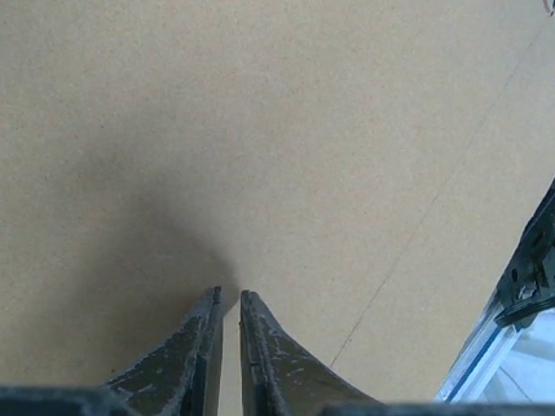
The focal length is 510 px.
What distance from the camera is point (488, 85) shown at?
0.216m

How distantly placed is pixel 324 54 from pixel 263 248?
0.062 meters

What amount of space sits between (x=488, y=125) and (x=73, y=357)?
18.4cm

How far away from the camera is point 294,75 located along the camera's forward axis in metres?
0.153

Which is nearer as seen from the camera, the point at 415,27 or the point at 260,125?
the point at 260,125

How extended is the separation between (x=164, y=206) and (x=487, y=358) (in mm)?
306

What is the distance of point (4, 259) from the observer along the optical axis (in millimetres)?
108

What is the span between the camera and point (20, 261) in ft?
0.362

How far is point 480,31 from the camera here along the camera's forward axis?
208 millimetres

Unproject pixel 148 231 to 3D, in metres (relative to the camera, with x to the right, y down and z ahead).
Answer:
(-0.034, 0.006, 0.131)

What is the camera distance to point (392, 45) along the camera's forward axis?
0.178 meters

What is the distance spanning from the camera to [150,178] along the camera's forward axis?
13.0cm

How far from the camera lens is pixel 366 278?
7.37 inches

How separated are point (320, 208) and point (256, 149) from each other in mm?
33

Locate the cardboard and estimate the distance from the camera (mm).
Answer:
(210,91), 136 mm

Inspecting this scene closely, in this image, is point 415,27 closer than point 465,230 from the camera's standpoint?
Yes

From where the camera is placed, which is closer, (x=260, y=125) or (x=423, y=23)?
(x=260, y=125)

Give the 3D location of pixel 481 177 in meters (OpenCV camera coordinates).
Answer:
(0.085, -0.012, 0.221)
